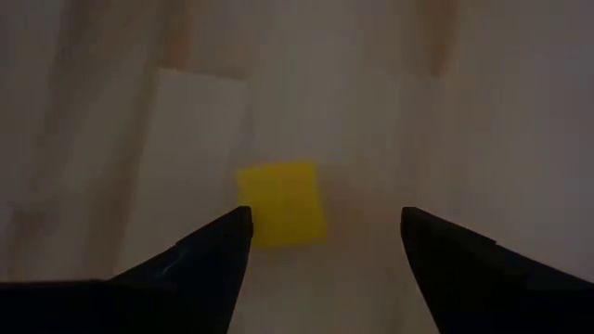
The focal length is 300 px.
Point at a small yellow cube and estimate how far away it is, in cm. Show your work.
Position in the image: (280, 201)
Edges: (273, 163), (287, 246)
Apparent size = √((287 - 273)² + (246 - 163)²) = 84 px
Physical size ≈ 3.1 cm
Depth = focal length · physical size / apparent size = 300 · 3.1 / 84 = 11.1 cm
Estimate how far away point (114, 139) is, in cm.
14.1
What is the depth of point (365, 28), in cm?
14.7
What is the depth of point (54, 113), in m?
0.142
